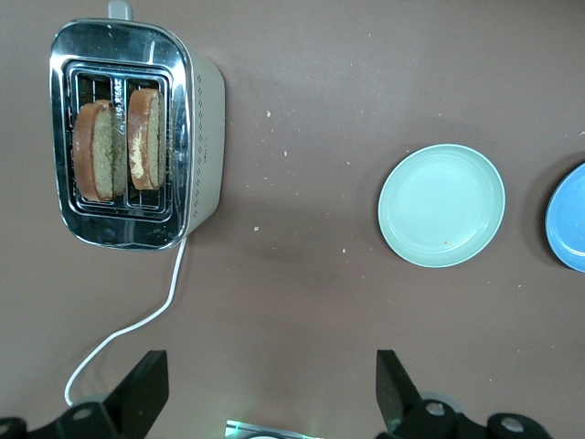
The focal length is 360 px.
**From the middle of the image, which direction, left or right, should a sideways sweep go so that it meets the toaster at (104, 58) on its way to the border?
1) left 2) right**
1

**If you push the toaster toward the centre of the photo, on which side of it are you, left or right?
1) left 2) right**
1

